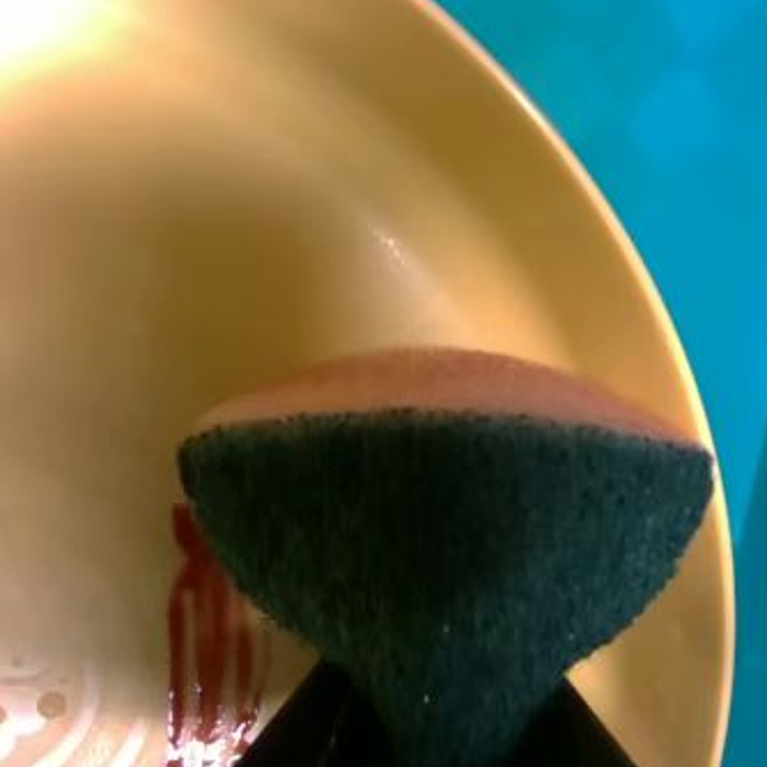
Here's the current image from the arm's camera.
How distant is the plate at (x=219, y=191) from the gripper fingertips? 0.066 m
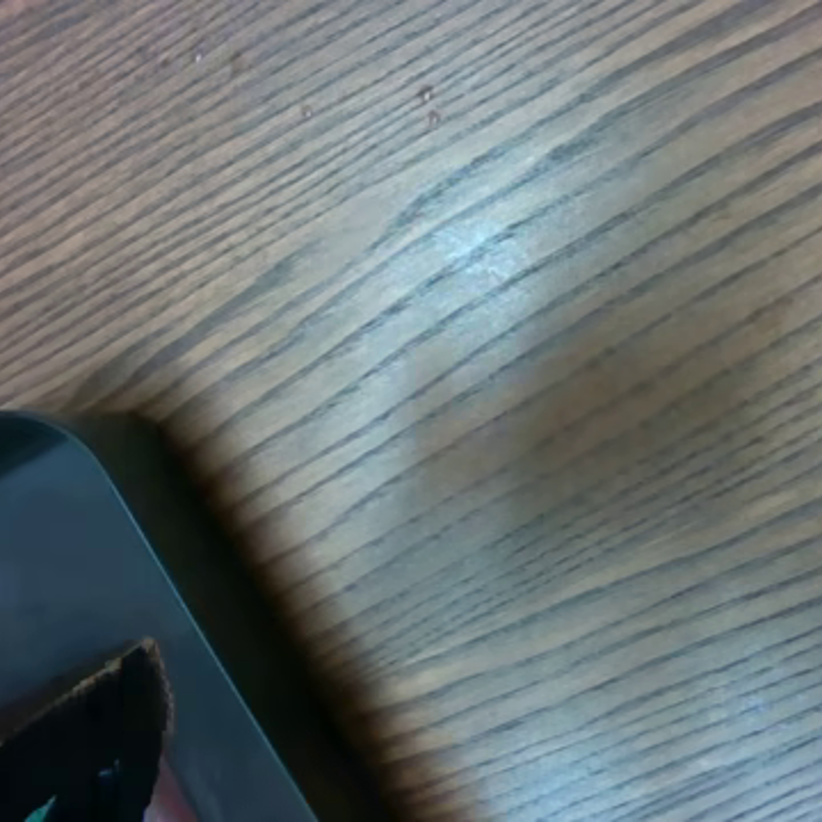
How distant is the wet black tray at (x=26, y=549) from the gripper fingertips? 0.190 m
